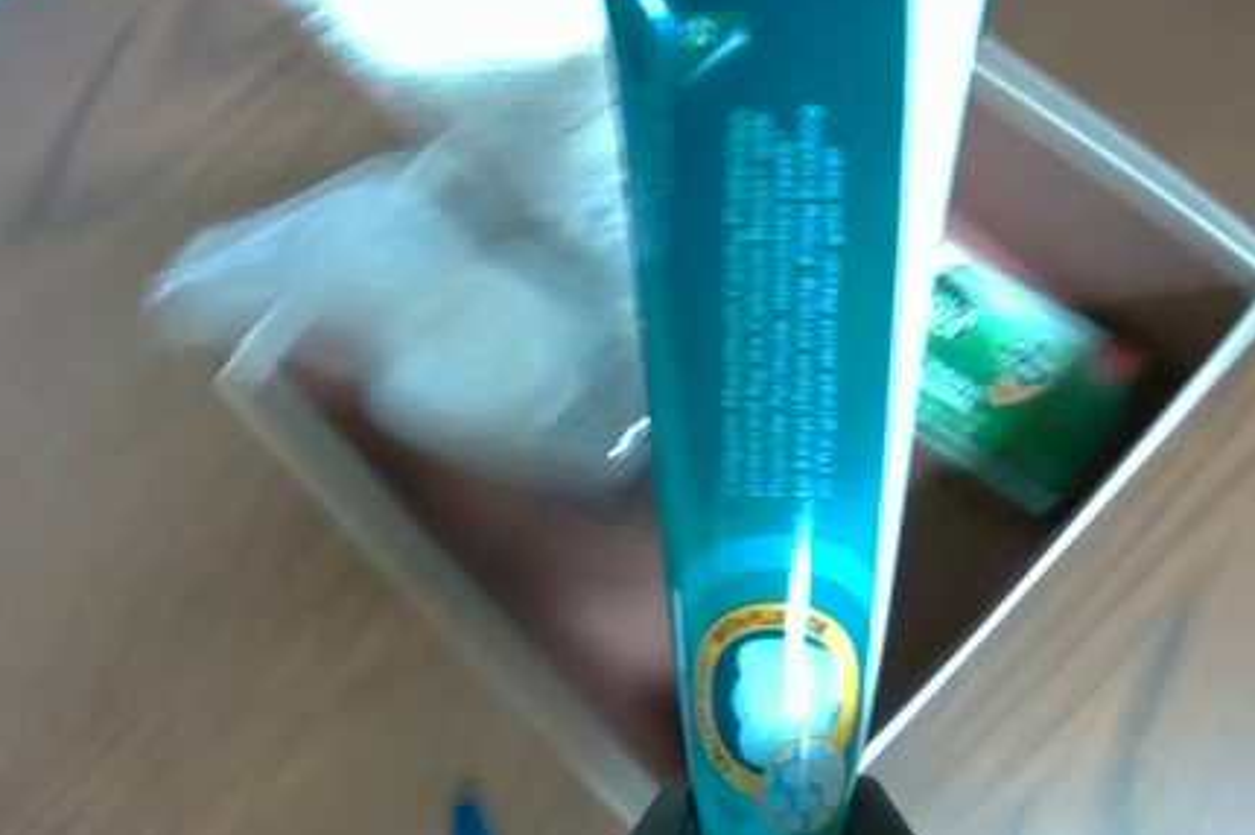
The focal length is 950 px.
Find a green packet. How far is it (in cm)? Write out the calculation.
Pixel: (1025, 386)
Opposite edges: (957, 463), (1050, 302)
Apparent span = sqrt((1050 - 957)^2 + (463 - 302)^2) = 186 px
Actual span: about 5.6 cm
Depth = focal length * actual span / apparent span = 950 * 5.6 / 186 = 28.6 cm
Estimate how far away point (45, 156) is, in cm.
38.5
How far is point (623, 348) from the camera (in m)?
0.230
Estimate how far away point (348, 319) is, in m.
0.185
